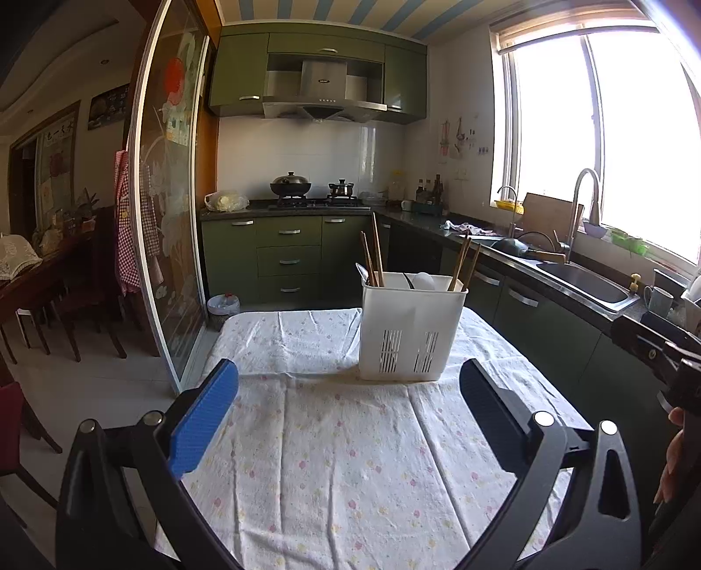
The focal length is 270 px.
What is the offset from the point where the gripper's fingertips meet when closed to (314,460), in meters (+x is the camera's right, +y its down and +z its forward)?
(-0.039, 0.165, 0.134)

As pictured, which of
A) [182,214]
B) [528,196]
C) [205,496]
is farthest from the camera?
[182,214]

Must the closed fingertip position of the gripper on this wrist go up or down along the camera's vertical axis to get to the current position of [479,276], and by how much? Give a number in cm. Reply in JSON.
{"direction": "up", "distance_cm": 7.3}

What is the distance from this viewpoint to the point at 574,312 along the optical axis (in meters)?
0.525

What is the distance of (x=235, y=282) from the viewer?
1.903 metres

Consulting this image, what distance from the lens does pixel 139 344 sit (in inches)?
57.59

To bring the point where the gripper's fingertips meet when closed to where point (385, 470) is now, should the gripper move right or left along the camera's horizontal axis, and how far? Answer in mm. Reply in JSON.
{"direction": "right", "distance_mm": 42}

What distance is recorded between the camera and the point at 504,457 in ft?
0.211

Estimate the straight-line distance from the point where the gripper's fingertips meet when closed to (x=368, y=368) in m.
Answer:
0.280

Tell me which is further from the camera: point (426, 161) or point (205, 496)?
point (426, 161)

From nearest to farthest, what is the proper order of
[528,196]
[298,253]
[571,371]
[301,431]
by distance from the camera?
[301,431]
[571,371]
[528,196]
[298,253]

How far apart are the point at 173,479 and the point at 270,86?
2.623 metres

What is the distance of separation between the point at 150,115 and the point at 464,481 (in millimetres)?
1486

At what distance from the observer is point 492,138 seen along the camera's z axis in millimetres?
1376

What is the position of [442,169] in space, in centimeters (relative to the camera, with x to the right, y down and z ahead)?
(75.7, -94.6, 193.9)

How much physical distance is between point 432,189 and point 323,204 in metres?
0.869

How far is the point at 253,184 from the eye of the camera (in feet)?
7.049

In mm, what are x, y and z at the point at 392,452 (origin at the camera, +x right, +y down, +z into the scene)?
(53, 198, 279)

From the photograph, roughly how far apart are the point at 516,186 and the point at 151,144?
2.060m

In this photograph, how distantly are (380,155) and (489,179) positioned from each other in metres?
1.196

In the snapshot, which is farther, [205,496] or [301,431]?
[301,431]

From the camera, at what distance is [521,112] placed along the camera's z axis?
1.210 meters

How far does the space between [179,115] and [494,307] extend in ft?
6.000

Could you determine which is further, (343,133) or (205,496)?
(343,133)

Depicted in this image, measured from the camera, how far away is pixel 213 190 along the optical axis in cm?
201.0

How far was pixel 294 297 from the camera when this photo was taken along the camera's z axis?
208.5 cm

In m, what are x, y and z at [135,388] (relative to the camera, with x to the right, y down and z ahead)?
(-1.212, 0.577, 1.098)
